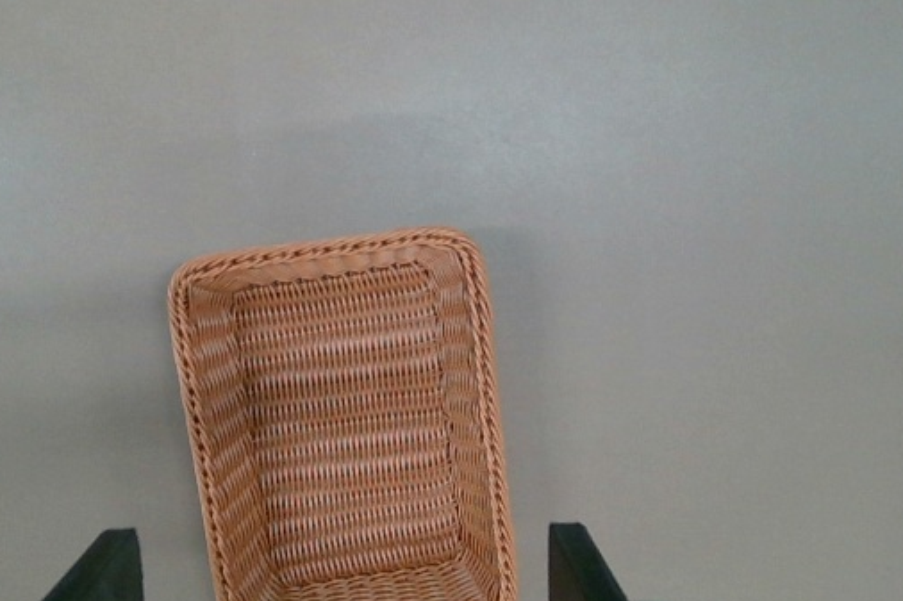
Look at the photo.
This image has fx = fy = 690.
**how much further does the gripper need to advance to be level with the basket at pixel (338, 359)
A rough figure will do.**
It's 42cm.

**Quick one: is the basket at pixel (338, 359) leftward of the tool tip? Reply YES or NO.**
YES

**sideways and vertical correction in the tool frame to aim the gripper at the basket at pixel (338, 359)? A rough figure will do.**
It's 3cm to the left and 5cm down in the gripper's frame.

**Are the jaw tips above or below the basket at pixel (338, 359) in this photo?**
The jaw tips appear below the basket at pixel (338, 359) in the photo.

